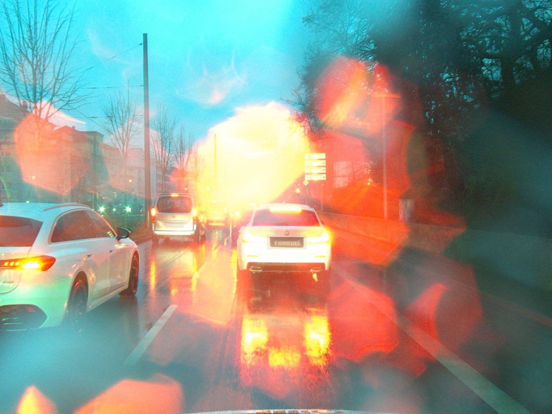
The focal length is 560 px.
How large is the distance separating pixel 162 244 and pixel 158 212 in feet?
3.72

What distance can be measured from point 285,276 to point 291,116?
37.5 meters

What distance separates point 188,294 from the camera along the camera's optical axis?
2012 cm

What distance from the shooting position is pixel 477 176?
14210 mm

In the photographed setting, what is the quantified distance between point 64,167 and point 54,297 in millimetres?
52151

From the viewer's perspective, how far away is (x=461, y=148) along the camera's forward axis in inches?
678

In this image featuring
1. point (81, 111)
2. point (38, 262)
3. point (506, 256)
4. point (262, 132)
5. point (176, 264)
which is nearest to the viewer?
point (38, 262)

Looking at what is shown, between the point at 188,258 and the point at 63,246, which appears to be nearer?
the point at 63,246

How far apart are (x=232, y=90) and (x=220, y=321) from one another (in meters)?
37.9

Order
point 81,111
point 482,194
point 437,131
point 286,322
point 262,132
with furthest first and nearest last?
point 262,132, point 437,131, point 81,111, point 482,194, point 286,322

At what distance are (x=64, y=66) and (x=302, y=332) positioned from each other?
933 centimetres

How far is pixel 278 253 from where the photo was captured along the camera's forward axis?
10.00m

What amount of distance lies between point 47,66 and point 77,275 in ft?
37.0

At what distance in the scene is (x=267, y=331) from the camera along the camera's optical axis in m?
9.89

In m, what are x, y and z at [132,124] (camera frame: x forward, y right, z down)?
(25.40, -6.54, -3.59)

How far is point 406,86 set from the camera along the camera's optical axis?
18.9m

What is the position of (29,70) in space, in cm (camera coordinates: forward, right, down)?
(1515, -672, -355)

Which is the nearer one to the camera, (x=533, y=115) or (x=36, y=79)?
(x=533, y=115)

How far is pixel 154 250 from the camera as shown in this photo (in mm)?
20111

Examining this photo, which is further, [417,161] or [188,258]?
[188,258]

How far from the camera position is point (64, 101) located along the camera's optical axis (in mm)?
14968

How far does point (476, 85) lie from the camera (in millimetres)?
18704

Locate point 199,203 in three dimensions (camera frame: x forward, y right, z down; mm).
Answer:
(20342, -2795, -138)
